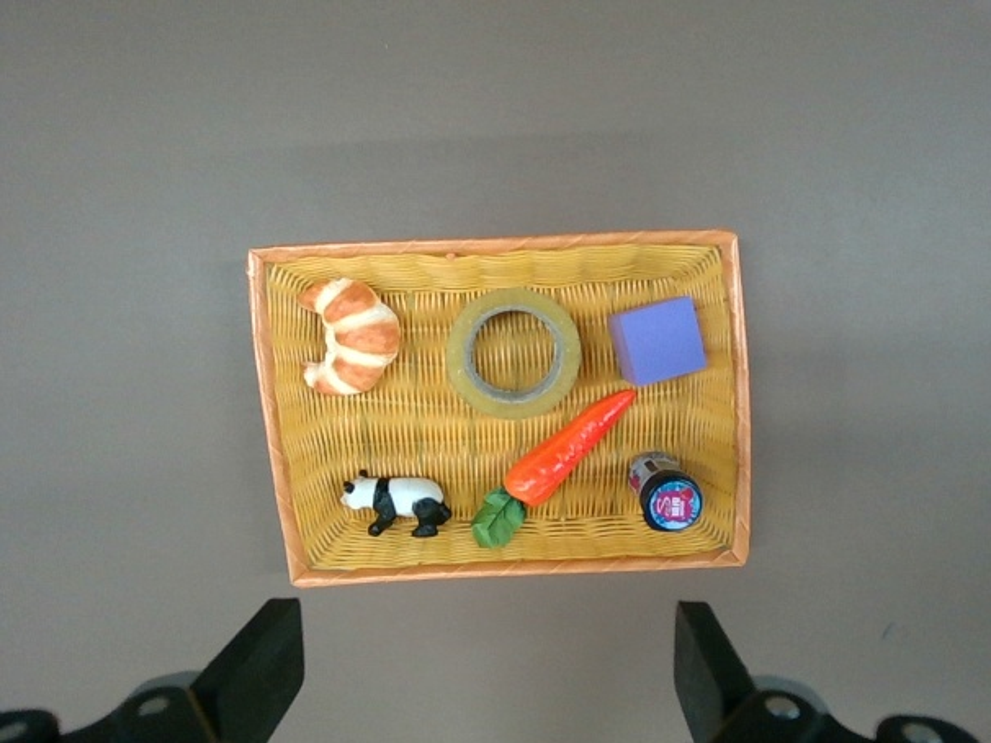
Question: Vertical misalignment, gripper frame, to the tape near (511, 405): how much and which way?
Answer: up: 2.5 centimetres

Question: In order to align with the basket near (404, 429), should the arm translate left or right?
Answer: left

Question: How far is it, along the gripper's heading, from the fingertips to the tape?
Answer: ~37.6 centimetres

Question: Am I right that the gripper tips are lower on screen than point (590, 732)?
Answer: no

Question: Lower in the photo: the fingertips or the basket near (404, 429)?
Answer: the fingertips

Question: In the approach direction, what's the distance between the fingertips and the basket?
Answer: ~42.0 centimetres

